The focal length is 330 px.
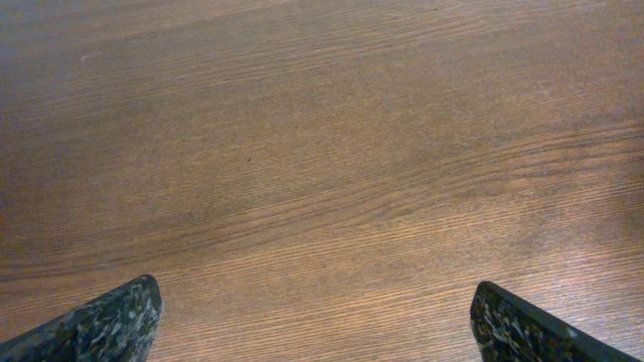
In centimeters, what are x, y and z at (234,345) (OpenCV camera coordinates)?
(-6.4, 11.9, 23.6)

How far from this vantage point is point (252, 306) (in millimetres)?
246

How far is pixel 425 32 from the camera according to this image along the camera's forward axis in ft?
1.118

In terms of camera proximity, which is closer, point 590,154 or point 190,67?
point 590,154

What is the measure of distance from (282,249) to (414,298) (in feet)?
0.349

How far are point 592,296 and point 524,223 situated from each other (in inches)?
2.50

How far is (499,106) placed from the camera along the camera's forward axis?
29.8 centimetres

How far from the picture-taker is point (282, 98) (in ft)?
1.059

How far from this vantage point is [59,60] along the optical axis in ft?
1.219

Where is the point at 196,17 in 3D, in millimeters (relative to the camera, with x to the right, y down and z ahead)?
(-148, -193, 381)

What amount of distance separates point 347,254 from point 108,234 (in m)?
0.206

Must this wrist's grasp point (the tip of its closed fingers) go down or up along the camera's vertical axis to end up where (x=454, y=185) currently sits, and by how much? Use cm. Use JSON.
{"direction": "up", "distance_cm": 3.1}

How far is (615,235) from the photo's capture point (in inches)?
9.61

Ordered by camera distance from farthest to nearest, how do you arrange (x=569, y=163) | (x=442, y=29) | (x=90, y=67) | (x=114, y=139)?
1. (x=90, y=67)
2. (x=442, y=29)
3. (x=114, y=139)
4. (x=569, y=163)

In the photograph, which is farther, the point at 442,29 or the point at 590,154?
the point at 442,29

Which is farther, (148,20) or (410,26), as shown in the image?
(148,20)

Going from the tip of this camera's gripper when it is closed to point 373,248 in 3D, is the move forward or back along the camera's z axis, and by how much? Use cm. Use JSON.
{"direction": "forward", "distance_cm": 16.1}

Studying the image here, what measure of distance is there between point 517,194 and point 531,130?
0.065 m

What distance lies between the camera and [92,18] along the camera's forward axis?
0.396 meters

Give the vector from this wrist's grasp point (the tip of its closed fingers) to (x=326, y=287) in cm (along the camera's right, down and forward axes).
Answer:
(0.4, 4.6, 15.2)

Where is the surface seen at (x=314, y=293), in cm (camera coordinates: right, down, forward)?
(-0.6, 8.4, 24.6)

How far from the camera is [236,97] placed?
328mm

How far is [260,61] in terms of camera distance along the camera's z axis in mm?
344

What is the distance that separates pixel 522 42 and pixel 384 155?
191 millimetres

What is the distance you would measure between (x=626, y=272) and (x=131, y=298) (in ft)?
1.016

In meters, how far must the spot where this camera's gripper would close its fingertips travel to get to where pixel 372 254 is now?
0.165

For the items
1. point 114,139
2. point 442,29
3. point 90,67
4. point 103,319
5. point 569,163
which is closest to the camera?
point 103,319
